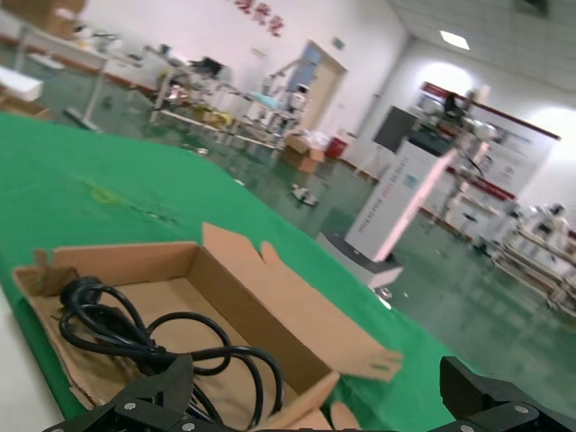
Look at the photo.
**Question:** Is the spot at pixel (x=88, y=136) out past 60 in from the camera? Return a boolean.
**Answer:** false

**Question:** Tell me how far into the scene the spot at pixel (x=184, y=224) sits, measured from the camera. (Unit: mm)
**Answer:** around 603 mm

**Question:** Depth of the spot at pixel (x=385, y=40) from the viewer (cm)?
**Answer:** around 664.6 cm

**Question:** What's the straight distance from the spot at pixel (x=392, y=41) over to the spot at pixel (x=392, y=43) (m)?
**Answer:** around 0.032 m

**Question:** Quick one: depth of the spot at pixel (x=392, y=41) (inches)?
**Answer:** around 264.8 in

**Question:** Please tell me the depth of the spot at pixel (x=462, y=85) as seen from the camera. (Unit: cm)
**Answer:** around 627.8 cm

